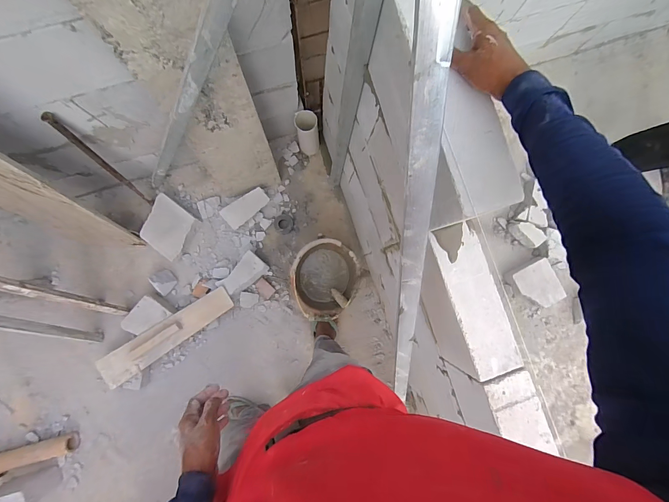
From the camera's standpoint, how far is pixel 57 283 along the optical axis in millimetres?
1316

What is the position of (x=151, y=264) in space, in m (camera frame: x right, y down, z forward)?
(-0.768, 0.056, 1.373)

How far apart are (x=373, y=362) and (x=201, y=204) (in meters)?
0.98

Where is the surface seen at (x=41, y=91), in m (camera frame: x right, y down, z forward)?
(-0.682, -0.371, 0.760)

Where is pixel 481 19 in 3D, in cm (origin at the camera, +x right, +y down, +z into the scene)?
(20.3, -31.9, 45.0)

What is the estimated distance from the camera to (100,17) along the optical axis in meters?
0.59

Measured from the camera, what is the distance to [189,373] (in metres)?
1.35

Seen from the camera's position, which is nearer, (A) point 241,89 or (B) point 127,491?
(A) point 241,89

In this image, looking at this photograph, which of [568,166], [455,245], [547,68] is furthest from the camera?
[547,68]

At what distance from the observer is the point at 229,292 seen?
1304mm

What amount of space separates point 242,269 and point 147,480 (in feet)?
3.07

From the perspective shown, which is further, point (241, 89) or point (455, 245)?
point (241, 89)

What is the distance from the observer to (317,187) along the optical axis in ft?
4.62

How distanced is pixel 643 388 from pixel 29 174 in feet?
3.84

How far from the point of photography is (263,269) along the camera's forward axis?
1.34m

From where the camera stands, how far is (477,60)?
0.43 meters

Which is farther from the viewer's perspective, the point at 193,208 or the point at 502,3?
the point at 193,208

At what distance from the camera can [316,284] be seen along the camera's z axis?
49.43 inches

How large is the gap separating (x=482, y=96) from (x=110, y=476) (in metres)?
1.80

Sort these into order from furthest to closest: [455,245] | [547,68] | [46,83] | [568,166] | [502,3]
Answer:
[547,68] > [502,3] > [46,83] > [455,245] > [568,166]

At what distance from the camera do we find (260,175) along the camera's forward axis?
130.8cm

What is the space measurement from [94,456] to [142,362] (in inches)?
17.56

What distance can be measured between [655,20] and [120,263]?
97.28 inches
